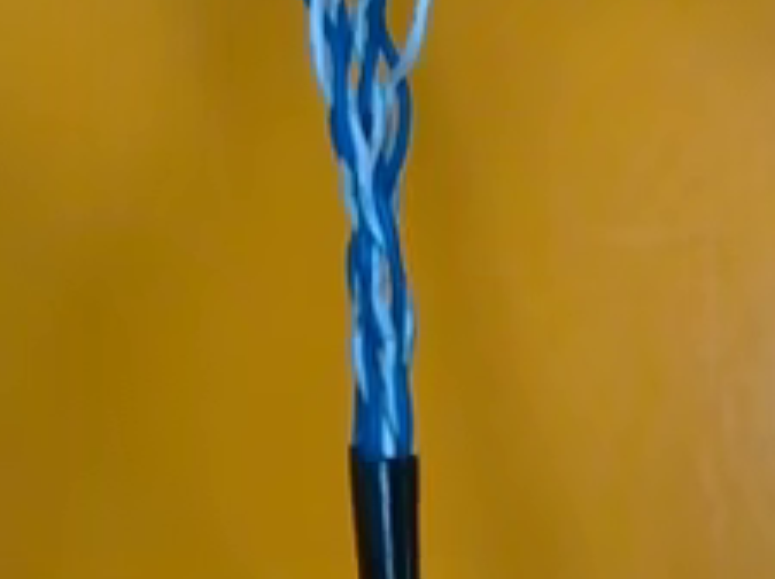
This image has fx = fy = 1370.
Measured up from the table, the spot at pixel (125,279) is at 0.000 m.
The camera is 0.135 m above the table.
